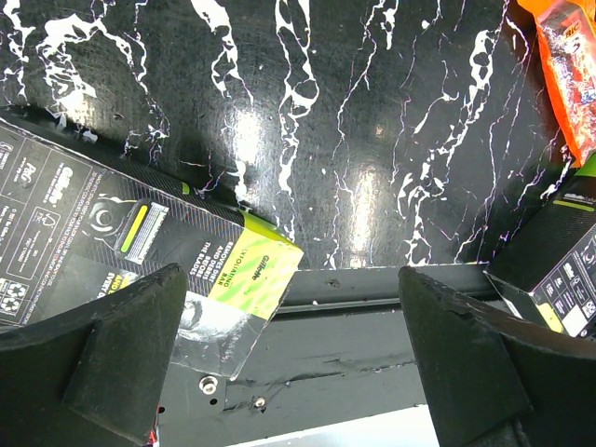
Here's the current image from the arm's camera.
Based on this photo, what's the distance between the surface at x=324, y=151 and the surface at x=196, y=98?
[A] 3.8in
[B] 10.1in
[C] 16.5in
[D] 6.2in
A
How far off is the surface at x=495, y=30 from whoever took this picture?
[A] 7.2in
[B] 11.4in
B
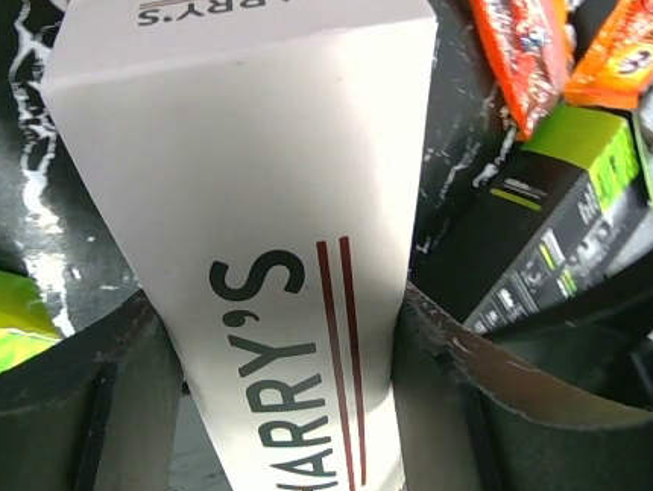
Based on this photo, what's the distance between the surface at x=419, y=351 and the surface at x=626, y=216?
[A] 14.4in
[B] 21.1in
A
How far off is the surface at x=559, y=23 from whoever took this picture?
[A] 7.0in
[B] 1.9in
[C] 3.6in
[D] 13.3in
D
